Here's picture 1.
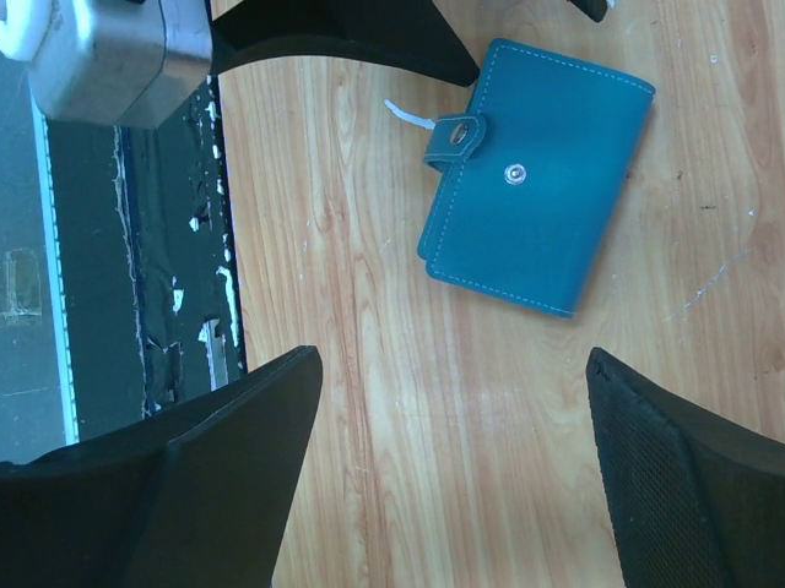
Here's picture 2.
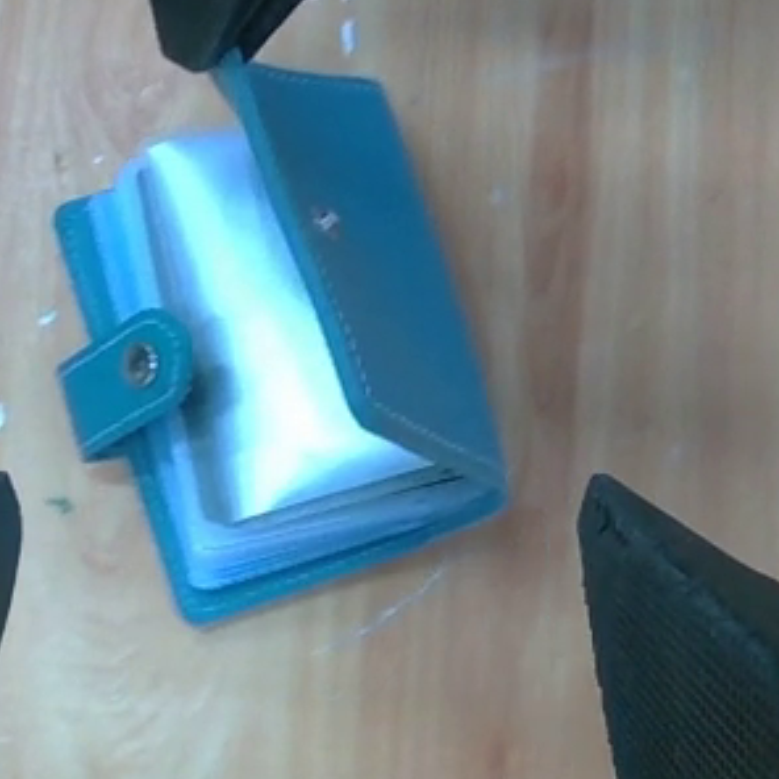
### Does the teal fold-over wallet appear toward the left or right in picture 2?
Left

